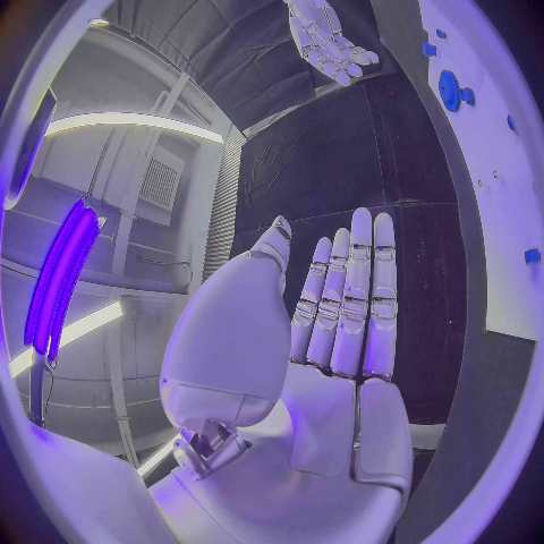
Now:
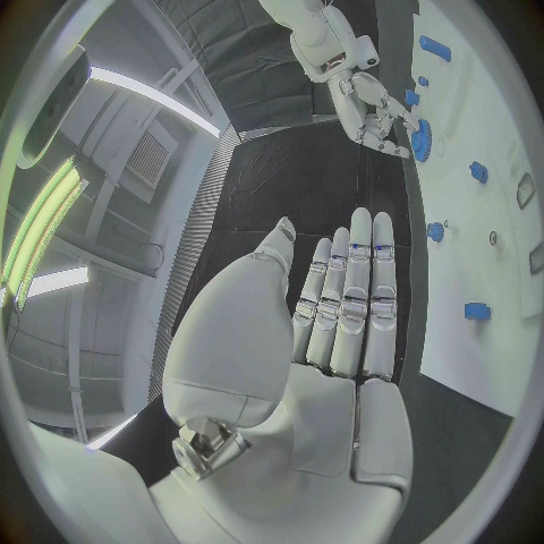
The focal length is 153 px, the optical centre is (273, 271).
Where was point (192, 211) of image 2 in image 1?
[211, 221]
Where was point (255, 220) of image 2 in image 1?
[278, 212]
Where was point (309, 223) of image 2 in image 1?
[334, 201]
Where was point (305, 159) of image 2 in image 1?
[317, 137]
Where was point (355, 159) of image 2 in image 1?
[369, 123]
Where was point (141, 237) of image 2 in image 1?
[166, 259]
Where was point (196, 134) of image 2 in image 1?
[200, 146]
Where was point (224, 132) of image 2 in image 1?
[228, 135]
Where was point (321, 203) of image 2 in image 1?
[343, 178]
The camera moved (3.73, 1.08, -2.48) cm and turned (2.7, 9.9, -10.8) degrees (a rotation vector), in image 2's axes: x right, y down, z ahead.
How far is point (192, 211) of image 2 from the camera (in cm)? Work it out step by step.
Match in image 1: (211, 221)
Lens distortion: too large to triangulate
Estimated depth ≈ 154.5 cm
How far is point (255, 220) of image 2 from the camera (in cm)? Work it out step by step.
Match in image 1: (278, 212)
Lens distortion: too large to triangulate
Estimated depth ≈ 96.1 cm
